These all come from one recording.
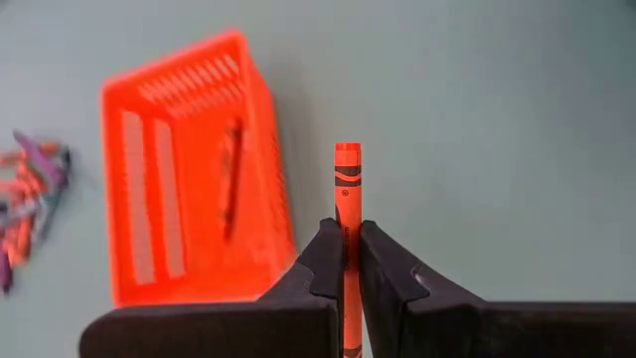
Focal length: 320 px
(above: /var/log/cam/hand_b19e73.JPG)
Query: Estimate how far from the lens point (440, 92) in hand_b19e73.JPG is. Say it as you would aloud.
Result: twenty-one centimetres
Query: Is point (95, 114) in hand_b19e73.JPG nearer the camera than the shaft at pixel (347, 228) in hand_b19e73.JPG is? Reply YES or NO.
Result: NO
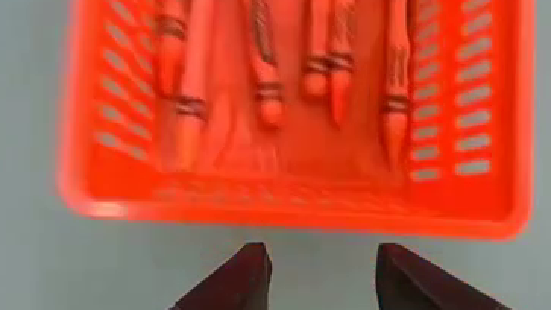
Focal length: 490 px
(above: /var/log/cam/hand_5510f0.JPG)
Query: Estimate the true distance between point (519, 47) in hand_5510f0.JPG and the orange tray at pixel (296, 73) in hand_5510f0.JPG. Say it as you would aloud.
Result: seven centimetres
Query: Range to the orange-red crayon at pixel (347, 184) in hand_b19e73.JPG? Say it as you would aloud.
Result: ten centimetres
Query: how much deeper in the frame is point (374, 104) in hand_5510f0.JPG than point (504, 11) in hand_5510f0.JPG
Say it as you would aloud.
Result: four centimetres
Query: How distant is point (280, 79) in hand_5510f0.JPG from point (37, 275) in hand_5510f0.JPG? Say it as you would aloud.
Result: eleven centimetres
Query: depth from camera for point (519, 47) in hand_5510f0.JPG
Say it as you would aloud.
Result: fourteen centimetres
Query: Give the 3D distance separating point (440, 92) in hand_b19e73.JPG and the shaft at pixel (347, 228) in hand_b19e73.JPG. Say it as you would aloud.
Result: fifteen centimetres
